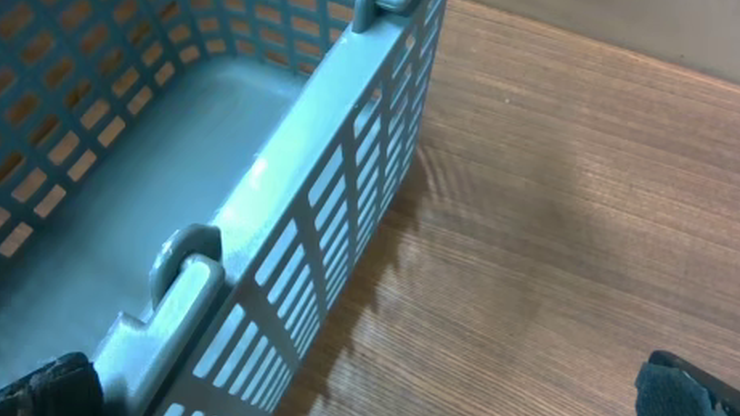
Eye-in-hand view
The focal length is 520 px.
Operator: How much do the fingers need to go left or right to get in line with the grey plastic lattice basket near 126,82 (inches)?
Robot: Left by 8.0 in.
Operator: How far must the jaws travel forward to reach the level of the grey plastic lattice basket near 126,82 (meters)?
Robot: 0.356 m.
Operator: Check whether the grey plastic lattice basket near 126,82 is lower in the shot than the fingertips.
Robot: No.
